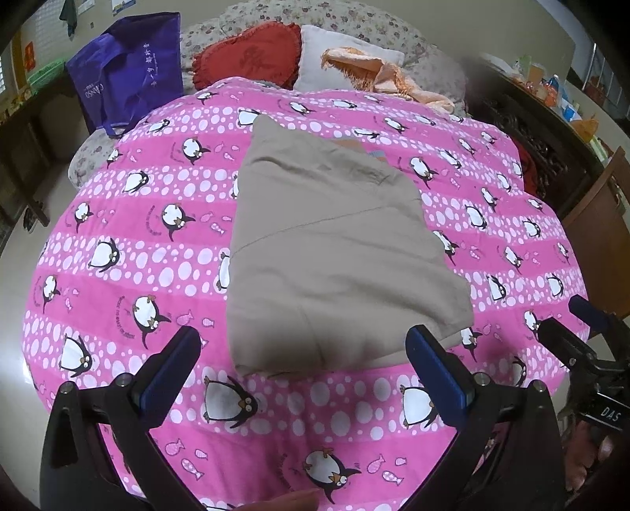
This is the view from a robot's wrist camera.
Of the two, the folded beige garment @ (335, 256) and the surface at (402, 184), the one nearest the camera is the folded beige garment @ (335, 256).
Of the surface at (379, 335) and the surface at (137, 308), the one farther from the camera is the surface at (137, 308).
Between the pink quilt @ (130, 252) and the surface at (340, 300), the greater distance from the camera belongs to the pink quilt @ (130, 252).
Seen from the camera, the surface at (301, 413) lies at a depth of 19 centimeters.
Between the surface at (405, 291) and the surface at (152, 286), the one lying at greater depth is the surface at (152, 286).
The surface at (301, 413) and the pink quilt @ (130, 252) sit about 27 centimeters from each other.
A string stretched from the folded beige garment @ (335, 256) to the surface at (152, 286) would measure 20 centimeters.
